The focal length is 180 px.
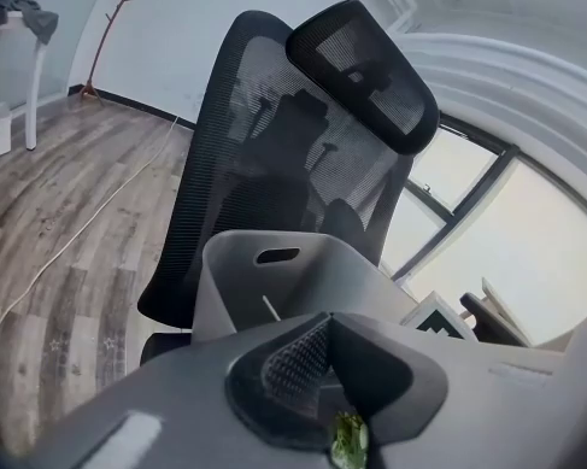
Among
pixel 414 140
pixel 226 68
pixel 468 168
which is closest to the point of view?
pixel 226 68

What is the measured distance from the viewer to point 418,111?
0.282m

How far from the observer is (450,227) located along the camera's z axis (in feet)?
3.916

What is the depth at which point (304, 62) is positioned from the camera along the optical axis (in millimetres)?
219

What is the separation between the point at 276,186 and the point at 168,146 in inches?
68.04

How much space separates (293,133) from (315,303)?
0.313 meters

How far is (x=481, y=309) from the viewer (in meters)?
0.223

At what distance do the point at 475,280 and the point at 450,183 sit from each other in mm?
925

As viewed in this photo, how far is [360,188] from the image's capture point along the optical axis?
362mm

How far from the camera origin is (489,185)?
36.50 inches

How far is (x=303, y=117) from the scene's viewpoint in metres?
0.270

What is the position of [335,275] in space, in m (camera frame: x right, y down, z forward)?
(0.076, 0.076, 0.323)

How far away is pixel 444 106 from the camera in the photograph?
117.9 cm

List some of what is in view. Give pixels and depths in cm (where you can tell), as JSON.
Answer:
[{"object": "green scrap", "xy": [350, 444]}, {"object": "basket wall", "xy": [288, 274], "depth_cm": 30.4}]

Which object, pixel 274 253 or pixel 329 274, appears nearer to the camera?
pixel 274 253

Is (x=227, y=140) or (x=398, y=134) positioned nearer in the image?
(x=227, y=140)

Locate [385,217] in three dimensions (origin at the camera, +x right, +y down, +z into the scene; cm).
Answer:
(22.7, -4.2, 41.3)

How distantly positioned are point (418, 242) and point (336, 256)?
158.3 cm
